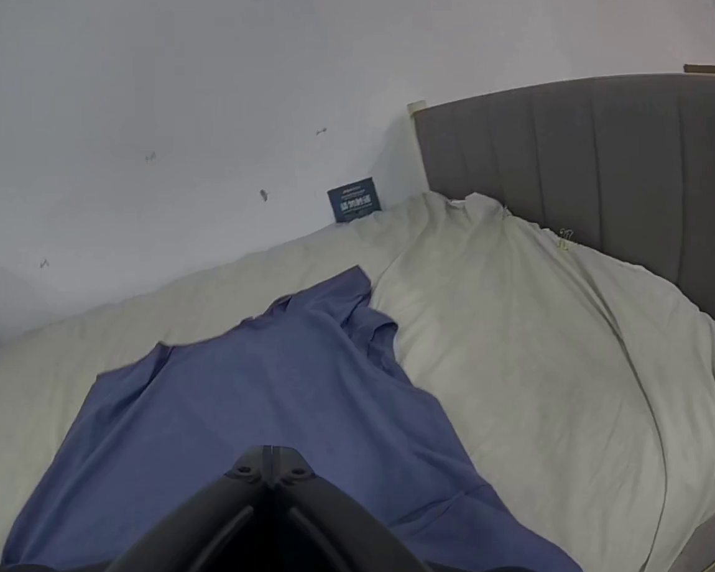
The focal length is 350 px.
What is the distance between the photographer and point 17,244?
976mm

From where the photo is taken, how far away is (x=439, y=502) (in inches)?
10.86

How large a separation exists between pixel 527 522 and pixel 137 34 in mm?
1555

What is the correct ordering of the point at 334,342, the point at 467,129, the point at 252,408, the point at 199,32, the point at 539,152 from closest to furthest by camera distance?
the point at 252,408, the point at 334,342, the point at 539,152, the point at 467,129, the point at 199,32

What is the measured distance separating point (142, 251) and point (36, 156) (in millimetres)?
607

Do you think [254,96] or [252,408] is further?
[254,96]

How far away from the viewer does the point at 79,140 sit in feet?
3.077

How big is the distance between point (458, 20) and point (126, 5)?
4.163ft

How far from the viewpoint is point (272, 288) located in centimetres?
80.3

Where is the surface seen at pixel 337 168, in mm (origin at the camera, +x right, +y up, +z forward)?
(-62, 427, 1241)

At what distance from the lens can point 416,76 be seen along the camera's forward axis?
3.919 ft

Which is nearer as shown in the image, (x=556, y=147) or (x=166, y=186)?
(x=556, y=147)

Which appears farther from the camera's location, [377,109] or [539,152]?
[377,109]

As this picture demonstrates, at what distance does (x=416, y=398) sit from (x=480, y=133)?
0.665 metres

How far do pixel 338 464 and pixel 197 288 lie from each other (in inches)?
31.13

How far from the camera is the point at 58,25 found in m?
0.740

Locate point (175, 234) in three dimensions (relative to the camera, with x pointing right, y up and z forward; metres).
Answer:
(-0.659, 0.198, 1.164)

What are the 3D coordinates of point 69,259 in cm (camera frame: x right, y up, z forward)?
(-112.4, 11.7, 107.1)

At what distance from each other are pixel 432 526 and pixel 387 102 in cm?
128.8

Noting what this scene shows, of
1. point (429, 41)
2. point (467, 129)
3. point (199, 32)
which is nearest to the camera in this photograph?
point (467, 129)

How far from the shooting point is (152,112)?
99.6cm

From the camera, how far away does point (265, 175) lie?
1.184m

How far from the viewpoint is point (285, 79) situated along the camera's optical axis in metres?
1.087
